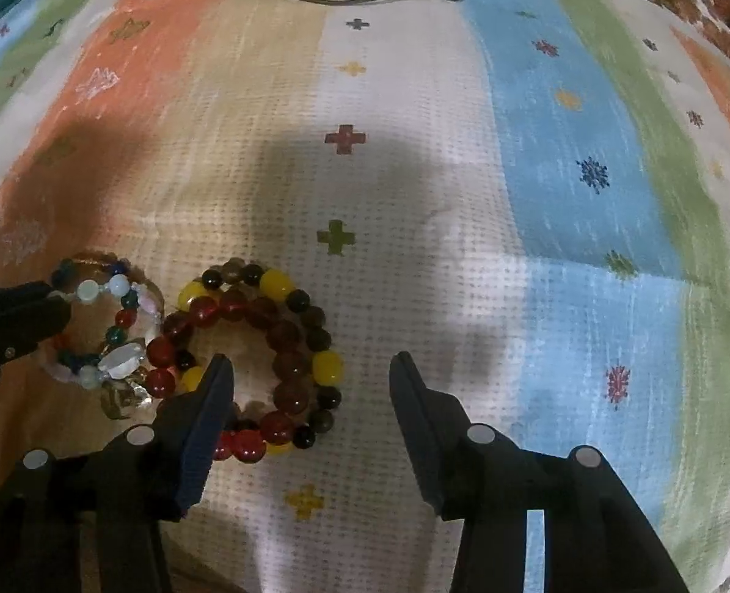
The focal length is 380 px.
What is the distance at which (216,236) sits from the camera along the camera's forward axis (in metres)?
0.161

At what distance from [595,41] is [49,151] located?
0.446 meters

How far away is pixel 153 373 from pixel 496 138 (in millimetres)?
204

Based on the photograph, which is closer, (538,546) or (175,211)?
(538,546)

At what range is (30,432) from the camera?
12.5 cm

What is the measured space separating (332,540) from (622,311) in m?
0.168

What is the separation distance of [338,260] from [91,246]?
131 mm

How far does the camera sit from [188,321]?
145 mm

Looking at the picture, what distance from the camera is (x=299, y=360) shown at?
0.144 meters

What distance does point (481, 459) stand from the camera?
0.237 feet

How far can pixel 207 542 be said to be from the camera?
4.92 inches

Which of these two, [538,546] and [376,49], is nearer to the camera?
[538,546]

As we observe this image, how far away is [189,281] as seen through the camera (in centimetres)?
15.5

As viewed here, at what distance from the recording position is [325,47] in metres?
0.200

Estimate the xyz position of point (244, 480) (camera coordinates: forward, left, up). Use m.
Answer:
(0.135, 0.047, -0.076)

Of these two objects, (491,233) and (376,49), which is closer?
(491,233)

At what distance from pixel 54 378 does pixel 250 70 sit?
20.9 centimetres

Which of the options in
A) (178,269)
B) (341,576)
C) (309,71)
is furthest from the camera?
(309,71)

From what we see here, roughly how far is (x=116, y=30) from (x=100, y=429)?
31.0 centimetres

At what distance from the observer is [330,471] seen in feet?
0.451

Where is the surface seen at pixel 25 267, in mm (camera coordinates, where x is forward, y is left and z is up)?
(149, 192, 14)

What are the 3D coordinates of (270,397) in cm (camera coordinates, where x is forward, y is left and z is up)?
(14.4, 3.7, -4.1)

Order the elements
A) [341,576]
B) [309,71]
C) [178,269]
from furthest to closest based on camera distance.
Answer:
[309,71]
[178,269]
[341,576]
